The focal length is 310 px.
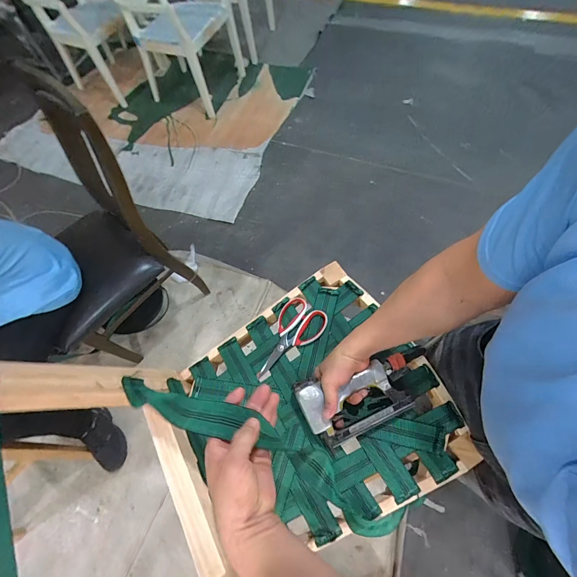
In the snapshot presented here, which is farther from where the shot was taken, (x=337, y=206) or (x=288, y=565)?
(x=337, y=206)

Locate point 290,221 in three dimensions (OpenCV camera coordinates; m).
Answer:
(0.013, -0.375, 1.719)

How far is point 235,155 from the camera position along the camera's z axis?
1929 mm

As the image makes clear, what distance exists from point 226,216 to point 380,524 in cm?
154.8

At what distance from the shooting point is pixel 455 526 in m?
1.062

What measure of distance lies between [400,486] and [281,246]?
4.418 feet

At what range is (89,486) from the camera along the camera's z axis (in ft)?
3.966

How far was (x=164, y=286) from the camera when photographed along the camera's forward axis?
5.055 ft

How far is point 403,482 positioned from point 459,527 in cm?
82.4

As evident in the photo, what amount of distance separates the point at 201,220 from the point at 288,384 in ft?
4.507

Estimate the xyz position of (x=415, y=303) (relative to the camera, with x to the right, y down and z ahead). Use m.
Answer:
(0.179, 0.022, 0.433)

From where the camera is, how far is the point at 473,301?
393 millimetres

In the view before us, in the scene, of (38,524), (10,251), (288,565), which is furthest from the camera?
(38,524)

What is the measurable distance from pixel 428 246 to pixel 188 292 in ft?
4.229

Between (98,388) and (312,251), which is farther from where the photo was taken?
(312,251)

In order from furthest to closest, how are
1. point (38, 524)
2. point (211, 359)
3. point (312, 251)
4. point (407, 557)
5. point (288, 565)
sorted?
point (312, 251), point (38, 524), point (407, 557), point (211, 359), point (288, 565)

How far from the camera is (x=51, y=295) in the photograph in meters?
0.954

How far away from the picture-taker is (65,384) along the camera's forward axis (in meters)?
0.395

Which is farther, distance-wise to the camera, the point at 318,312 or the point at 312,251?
the point at 312,251

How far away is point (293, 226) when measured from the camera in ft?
5.640

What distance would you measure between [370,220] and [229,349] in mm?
1302

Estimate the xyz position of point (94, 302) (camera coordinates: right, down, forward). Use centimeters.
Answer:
(-70.7, 5.1, 111.6)

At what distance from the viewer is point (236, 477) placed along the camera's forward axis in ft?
1.105
